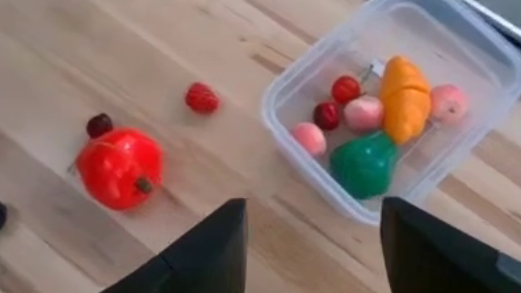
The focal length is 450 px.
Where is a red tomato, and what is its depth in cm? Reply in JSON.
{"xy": [120, 160], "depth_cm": 31.1}
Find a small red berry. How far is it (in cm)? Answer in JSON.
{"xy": [203, 99], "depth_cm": 36.5}
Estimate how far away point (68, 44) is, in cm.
39.1
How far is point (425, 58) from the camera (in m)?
0.410
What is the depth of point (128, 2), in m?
0.409
